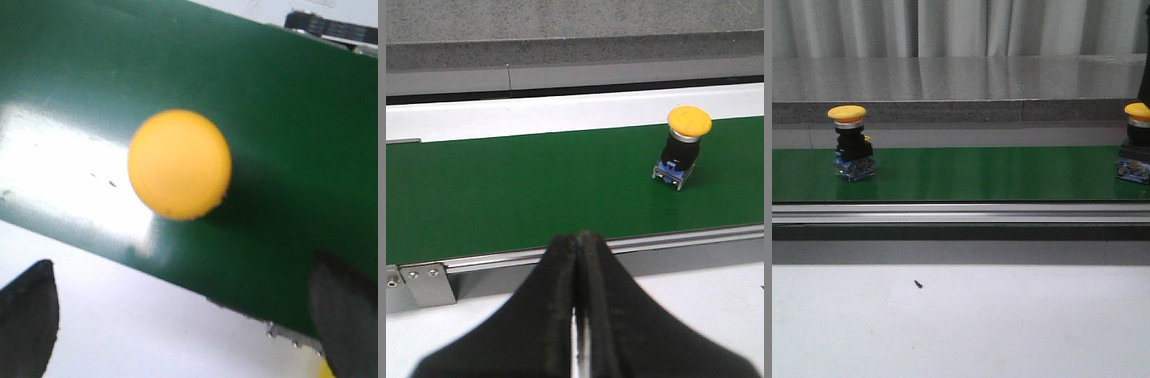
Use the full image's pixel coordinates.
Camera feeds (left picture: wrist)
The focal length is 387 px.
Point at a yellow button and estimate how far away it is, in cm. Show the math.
Pixel: (179, 163)
Opposite edges: (179, 109), (179, 220)
Size in pixels = 220 − 109 = 111 px
Physical size ≈ 3.5 cm
Distance = focal length × physical size ÷ size in pixels = 387 × 3.5 ÷ 111 = 12.2 cm
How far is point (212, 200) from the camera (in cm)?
12.2
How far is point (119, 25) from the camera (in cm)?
21.6
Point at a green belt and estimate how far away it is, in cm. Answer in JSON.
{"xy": [26, 71], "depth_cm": 21.8}
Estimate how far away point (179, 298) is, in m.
0.281
